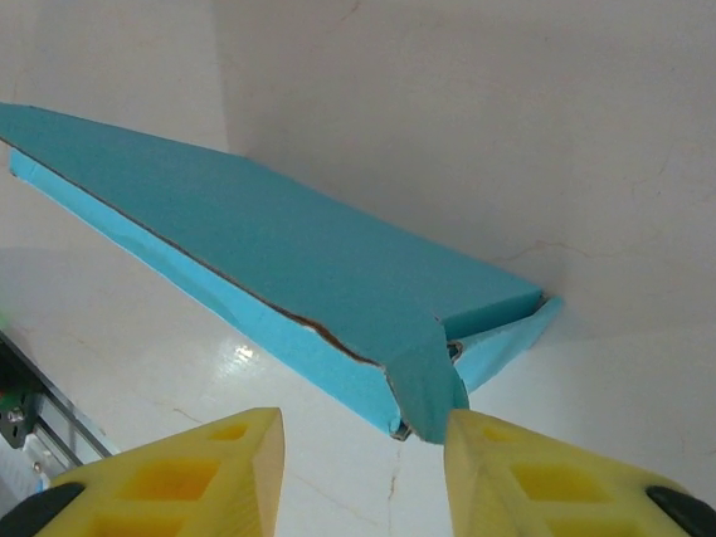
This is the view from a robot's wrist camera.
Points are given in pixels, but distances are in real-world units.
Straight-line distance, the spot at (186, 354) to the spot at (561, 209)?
Approx. 25.7 cm
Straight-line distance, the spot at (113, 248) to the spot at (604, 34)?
Approx. 35.4 cm
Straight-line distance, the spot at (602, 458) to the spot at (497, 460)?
Approx. 1.6 cm
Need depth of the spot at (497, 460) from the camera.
Approx. 7.1 cm
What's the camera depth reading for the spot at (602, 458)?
Approx. 7.2 cm
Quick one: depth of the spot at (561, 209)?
Approx. 21.6 cm
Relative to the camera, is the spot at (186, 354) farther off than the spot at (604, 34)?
Yes
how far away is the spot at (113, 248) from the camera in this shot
Approx. 38.3 cm
